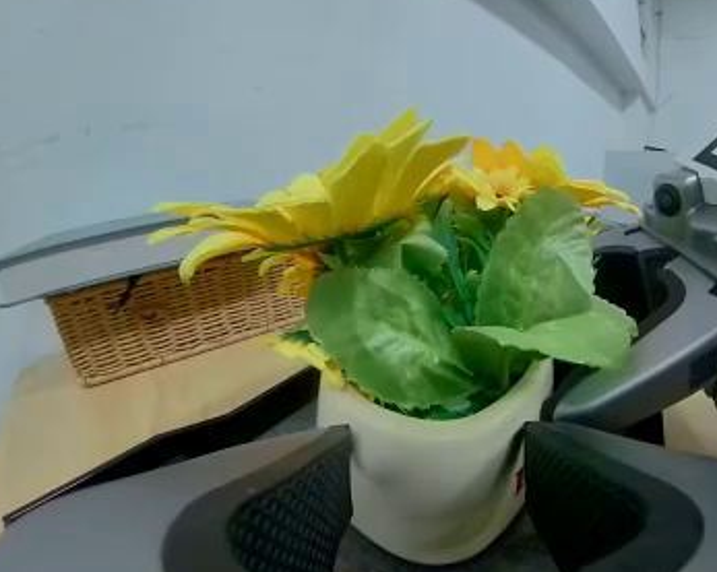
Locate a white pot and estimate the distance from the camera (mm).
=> (x=437, y=469), 83 mm
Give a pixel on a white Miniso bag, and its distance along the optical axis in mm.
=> white Miniso bag not found
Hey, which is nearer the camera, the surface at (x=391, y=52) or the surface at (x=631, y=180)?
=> the surface at (x=391, y=52)
